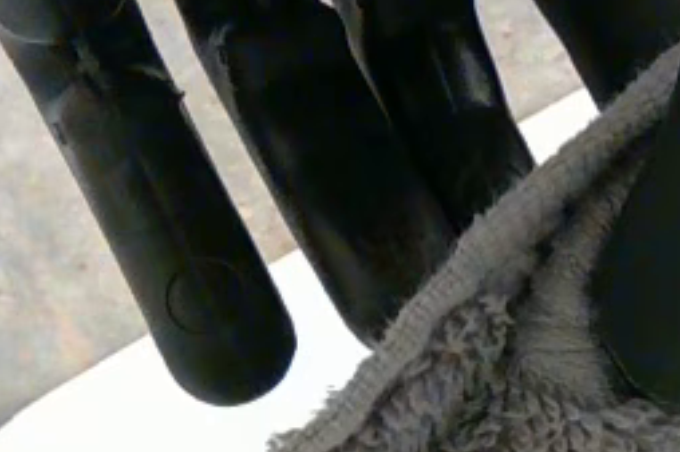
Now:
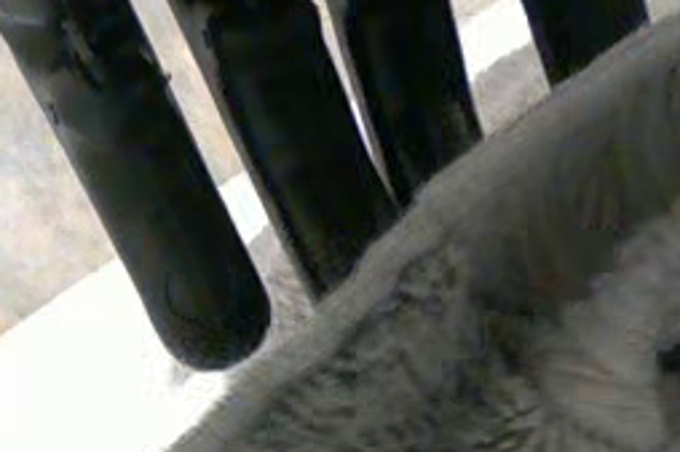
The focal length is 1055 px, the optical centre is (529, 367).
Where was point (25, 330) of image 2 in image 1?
[115, 364]
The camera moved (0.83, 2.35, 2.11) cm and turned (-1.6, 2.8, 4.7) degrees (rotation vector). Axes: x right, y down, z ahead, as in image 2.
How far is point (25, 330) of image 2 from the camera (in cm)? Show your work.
Match in image 1: (115, 364)
Lens distortion: small
Without the rotation = (115, 364) rotated by (1.6, -2.8, -4.7) degrees = (54, 371)
Shift in y = 371 - 330 = 41 px
Pixels from centre = 371 - 367 = 4 px
Depth = (focal length * move down - pixels from centre * move ahead) / shift = (1055 * 2.35 - 4 * 2.11) / 41 = (2479.25 - 8.44) / 41 = 2470.81 / 41 = 60.3 cm
